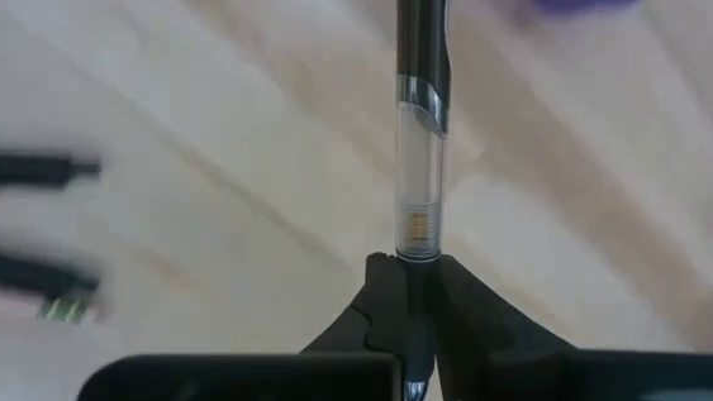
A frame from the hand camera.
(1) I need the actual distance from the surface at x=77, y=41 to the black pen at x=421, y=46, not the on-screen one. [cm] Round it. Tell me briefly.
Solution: The distance separating the surface at x=77, y=41 and the black pen at x=421, y=46 is roughly 14 cm.
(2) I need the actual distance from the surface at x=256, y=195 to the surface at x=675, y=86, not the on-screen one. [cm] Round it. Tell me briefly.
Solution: The distance separating the surface at x=256, y=195 and the surface at x=675, y=86 is roughly 24 cm.
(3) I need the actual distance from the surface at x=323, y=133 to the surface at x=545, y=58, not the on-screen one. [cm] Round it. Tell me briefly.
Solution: The distance separating the surface at x=323, y=133 and the surface at x=545, y=58 is roughly 12 cm.
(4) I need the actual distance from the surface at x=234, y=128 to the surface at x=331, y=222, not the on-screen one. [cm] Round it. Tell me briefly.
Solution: The distance separating the surface at x=234, y=128 and the surface at x=331, y=222 is roughly 6 cm.
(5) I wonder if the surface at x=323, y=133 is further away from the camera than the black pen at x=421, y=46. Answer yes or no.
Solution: Yes.
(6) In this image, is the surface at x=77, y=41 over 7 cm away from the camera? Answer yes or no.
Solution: Yes.
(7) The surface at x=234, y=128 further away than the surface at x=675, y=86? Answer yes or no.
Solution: No.
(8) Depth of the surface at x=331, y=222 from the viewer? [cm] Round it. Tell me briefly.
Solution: The surface at x=331, y=222 appears at a camera distance of 19 cm.
